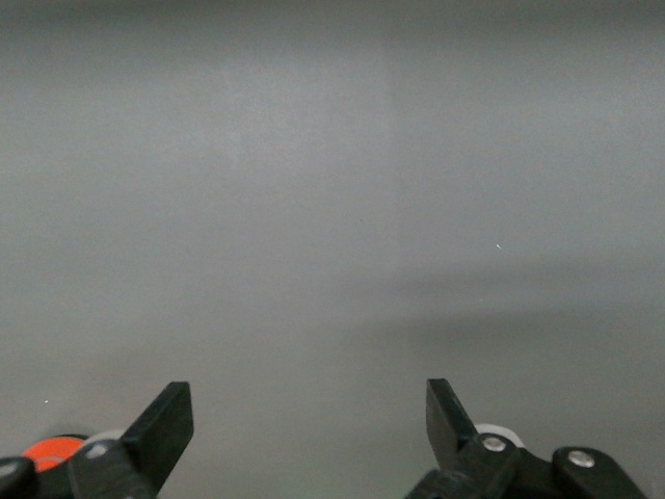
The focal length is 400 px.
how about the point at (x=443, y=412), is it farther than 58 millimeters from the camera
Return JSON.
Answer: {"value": true}
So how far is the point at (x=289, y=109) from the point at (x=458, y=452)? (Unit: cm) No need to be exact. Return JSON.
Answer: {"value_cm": 49}
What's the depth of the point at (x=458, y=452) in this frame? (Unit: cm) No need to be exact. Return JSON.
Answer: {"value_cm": 11}
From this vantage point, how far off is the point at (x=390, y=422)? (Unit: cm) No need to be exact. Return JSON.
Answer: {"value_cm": 60}
